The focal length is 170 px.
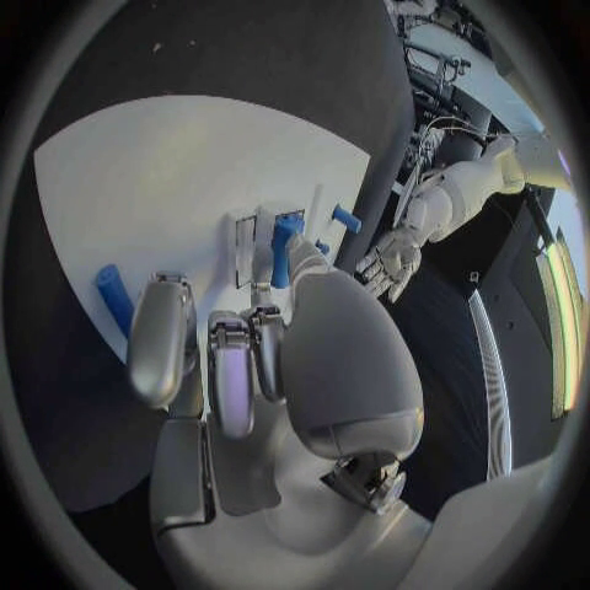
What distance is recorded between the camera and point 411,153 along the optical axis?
42.24 inches

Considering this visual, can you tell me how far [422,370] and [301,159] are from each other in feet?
4.425

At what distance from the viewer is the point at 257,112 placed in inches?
3.44

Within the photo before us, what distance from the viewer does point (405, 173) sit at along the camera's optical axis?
48.77 inches

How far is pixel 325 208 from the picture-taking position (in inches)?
8.28

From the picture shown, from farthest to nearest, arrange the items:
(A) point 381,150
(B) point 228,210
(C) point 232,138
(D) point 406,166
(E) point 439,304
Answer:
(E) point 439,304
(D) point 406,166
(A) point 381,150
(B) point 228,210
(C) point 232,138

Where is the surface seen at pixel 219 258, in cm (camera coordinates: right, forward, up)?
(-6.0, 12.8, 2.4)

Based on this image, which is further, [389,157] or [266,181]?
[389,157]

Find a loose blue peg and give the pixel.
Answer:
[114,299]

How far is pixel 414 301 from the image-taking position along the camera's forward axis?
1.390 metres

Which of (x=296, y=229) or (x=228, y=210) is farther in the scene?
(x=296, y=229)

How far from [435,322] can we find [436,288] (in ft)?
2.071

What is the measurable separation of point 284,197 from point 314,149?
54 mm

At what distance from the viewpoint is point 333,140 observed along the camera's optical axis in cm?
15.9

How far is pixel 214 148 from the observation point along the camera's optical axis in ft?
0.267

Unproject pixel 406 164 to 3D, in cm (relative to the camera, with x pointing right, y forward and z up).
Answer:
(109.3, 117.3, 99.9)

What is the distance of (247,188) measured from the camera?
115mm

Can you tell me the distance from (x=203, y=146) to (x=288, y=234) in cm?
8.3
